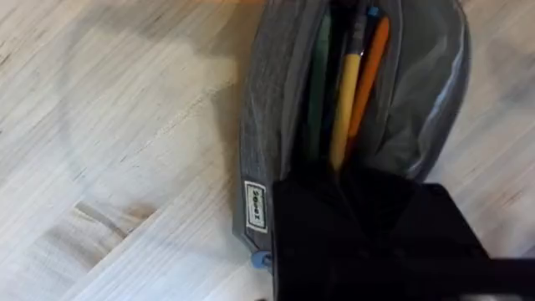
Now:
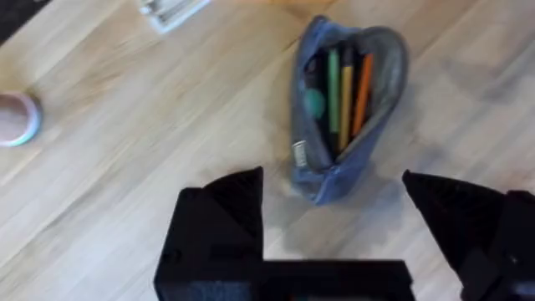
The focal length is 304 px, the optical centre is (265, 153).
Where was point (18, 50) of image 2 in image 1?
out of view
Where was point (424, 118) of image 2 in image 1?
hidden
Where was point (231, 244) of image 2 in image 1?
on the gripper
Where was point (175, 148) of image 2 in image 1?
[18, 183]
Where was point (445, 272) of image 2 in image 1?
out of view
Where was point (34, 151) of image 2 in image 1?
out of view
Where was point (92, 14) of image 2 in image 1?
out of view
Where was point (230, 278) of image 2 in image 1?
on the gripper
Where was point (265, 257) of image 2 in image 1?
out of view
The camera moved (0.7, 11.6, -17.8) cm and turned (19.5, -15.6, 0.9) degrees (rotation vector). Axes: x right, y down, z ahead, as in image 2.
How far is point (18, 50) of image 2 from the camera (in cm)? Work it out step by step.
Match in image 1: out of view, so can't triangulate
Estimated depth ≈ 46.8 cm
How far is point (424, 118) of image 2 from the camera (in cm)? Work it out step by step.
Match in image 1: hidden, so can't triangulate
Estimated depth ≈ 40.2 cm
